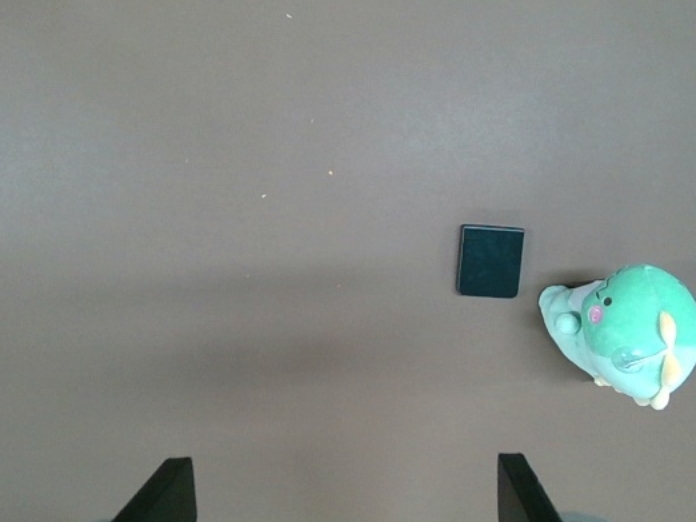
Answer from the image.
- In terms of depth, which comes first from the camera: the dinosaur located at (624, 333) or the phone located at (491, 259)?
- The dinosaur
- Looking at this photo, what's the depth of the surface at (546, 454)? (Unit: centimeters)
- 63.0 centimeters
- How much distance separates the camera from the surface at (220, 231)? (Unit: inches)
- 24.7 inches
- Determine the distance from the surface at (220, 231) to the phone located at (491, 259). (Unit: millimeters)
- 323 millimeters
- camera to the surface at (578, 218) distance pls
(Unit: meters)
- 0.591 meters
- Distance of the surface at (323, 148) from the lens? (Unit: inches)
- 23.9 inches
